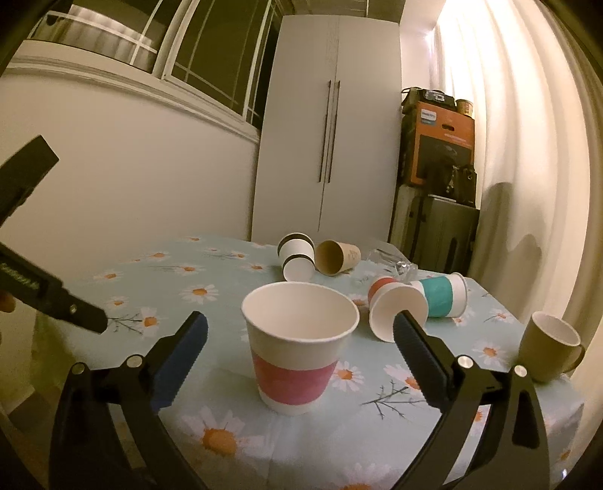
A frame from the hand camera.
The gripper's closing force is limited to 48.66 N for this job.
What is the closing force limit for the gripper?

48.66 N

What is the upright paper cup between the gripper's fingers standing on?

It is standing on a table covered with a flowered cloth.

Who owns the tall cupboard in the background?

The photo can't show who owns it.

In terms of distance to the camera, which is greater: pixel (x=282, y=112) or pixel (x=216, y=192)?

The more distant is pixel (x=282, y=112).

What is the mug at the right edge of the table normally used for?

It is normally used for drinking hot drinks such as coffee or tea.

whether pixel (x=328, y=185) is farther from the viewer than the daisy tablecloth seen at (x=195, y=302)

Yes

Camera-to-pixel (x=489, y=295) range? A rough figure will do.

That's 0.4 m.

